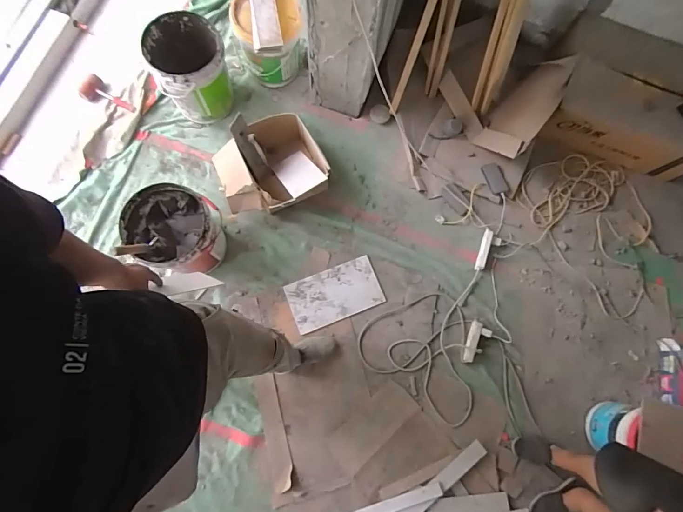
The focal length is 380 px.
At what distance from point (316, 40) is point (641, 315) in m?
1.85

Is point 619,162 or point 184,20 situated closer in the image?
point 184,20

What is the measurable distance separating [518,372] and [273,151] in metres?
1.50

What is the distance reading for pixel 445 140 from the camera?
1.86 meters

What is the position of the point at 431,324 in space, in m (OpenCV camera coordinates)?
(0.399, 0.302, 1.665)

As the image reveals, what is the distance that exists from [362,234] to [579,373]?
3.755ft

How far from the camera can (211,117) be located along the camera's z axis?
1.79 m

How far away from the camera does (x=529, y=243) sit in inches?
69.15

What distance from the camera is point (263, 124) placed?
1.60 metres

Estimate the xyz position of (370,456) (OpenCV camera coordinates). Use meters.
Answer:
(0.120, 0.828, 1.548)

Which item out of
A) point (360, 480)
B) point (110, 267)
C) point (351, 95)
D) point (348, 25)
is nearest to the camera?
point (110, 267)

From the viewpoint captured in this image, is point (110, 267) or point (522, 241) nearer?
point (110, 267)

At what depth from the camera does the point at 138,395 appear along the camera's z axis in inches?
19.38

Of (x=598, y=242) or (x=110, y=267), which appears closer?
(x=110, y=267)

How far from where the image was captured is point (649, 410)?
55.63 inches

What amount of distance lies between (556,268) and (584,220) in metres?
0.29

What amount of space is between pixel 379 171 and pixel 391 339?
2.546 ft

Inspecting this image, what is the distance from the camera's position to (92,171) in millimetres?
1770

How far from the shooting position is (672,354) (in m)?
1.64

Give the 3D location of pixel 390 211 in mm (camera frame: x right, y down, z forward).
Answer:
(229, -212, 1769)

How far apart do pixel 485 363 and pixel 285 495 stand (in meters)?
1.00

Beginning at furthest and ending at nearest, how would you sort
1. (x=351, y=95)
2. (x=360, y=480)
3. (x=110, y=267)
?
(x=351, y=95)
(x=360, y=480)
(x=110, y=267)

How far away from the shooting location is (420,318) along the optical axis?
5.464 feet
